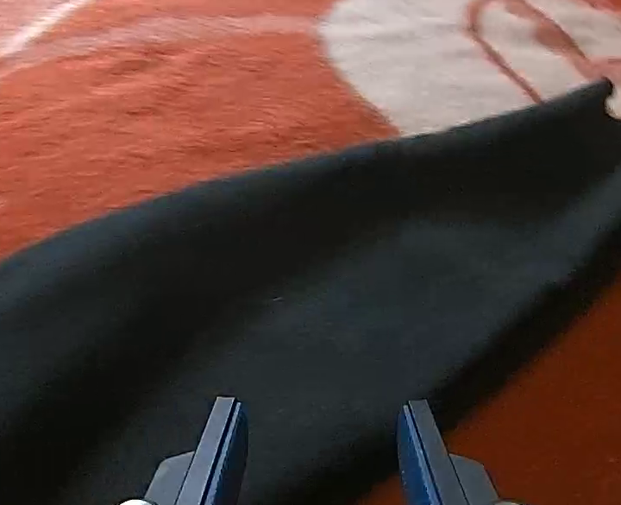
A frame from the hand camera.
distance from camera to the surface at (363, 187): 0.25 meters
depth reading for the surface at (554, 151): 0.30 meters
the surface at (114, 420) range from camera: 0.18 meters
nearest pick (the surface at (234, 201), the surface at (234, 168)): the surface at (234, 201)
